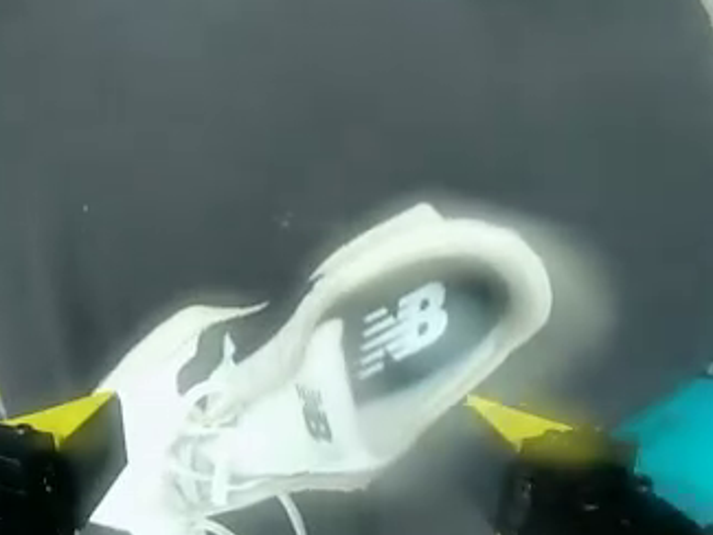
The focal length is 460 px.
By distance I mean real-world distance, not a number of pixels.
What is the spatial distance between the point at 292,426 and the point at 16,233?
23.3 centimetres

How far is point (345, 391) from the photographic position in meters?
0.154

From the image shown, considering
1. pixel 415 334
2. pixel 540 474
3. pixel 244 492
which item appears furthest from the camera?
pixel 415 334

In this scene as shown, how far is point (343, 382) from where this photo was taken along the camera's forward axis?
156 millimetres

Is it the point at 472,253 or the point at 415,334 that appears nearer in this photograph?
the point at 472,253

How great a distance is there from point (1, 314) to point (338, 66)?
0.284 m

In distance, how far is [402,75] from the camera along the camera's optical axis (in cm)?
28.1

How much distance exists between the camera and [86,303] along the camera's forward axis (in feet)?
0.842

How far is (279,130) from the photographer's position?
27.1cm

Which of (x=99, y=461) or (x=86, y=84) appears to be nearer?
(x=99, y=461)

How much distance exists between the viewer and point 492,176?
0.952 feet

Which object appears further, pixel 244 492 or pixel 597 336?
pixel 597 336

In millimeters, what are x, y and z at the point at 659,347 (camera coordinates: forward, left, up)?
(315, -248, -68)

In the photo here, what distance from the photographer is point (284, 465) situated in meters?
0.165

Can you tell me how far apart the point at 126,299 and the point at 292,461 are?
0.162m

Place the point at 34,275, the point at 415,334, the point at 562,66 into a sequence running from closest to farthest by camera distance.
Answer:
the point at 415,334, the point at 34,275, the point at 562,66

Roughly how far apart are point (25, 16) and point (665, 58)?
20.88 inches

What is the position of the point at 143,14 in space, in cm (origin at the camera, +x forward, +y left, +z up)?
(25.6, 14.1, 17.2)

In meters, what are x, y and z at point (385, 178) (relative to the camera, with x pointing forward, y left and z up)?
(0.280, -0.018, 0.054)

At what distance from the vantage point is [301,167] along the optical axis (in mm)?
274

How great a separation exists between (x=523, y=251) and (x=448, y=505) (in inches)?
8.15

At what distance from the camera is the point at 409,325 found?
0.232 meters

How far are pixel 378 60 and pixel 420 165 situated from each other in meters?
0.074
